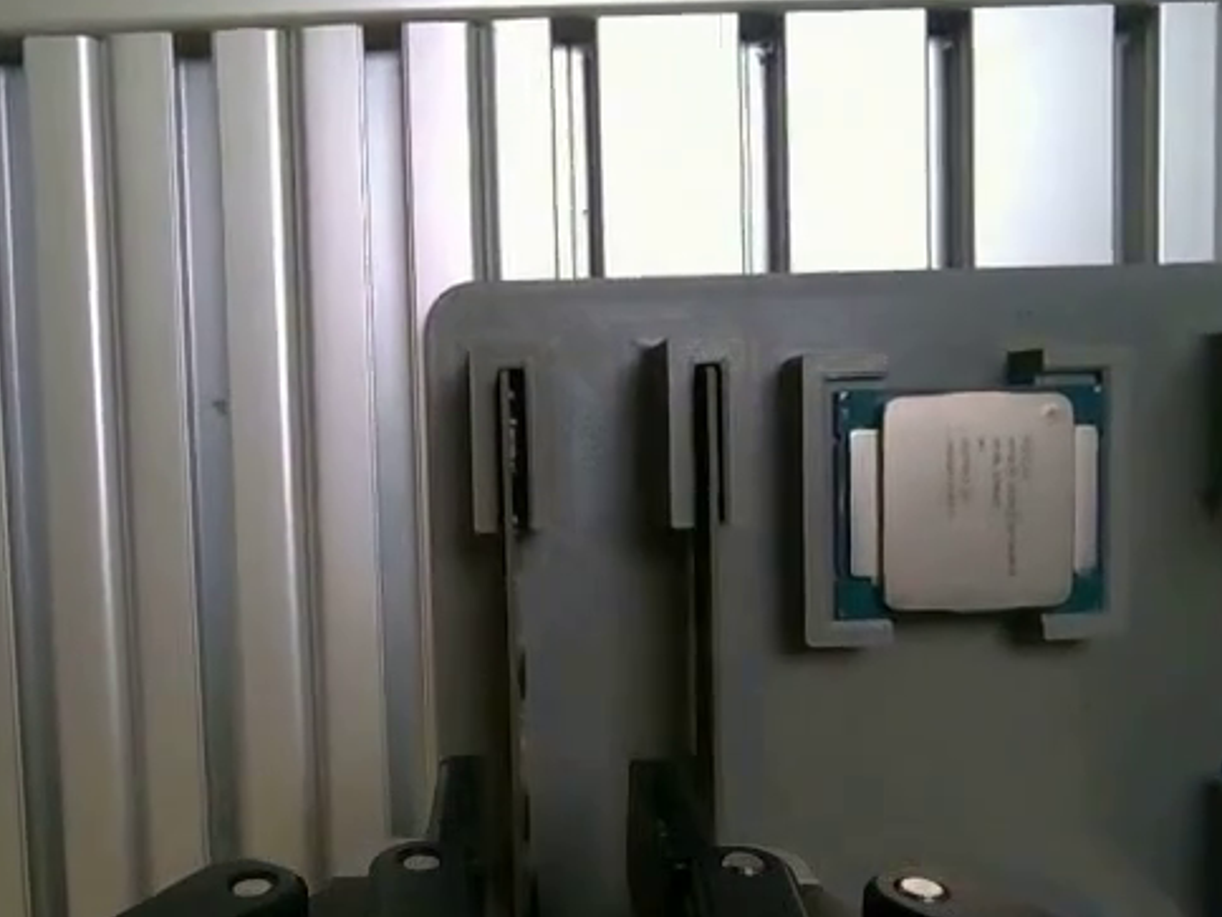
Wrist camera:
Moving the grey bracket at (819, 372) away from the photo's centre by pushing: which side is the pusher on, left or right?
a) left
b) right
a) left

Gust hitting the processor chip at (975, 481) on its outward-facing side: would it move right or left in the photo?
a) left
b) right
a) left

